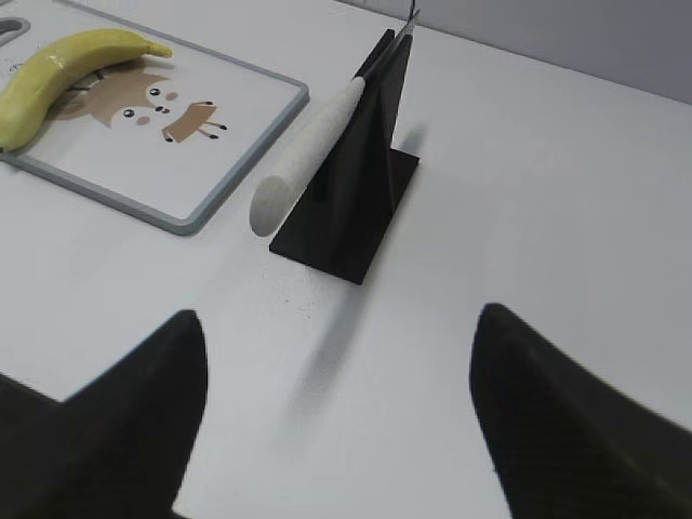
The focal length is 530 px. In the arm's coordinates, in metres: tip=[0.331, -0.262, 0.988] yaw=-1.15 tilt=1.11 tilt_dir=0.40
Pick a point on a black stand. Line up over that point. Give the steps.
Black stand: pixel (351, 195)
Where the gripper would land: below the image
Gap right in the image ≈ 0.019 m
Gap up in the image ≈ 0.218 m
Image right, in the arm's axes = (cos(yaw), sin(yaw)) = (cos(-1.15), sin(-1.15)) = (0.408, -0.913)
Image up, in the arm's axes = (-sin(yaw), cos(yaw)) = (0.913, 0.408)
Move = gap right × image right + gap up × image up = 0.019 × (0.408, -0.913) + 0.218 × (0.913, 0.408) = (0.207, 0.072) m
Goal = tip + move = (0.331, -0.262) + (0.207, 0.072) = (0.538, -0.190) m
Distance to move = √(0.207² + 0.072²) = 0.219 m
Already lined up (within 0.02 m)? 0.219 ≥ 0.02, so no
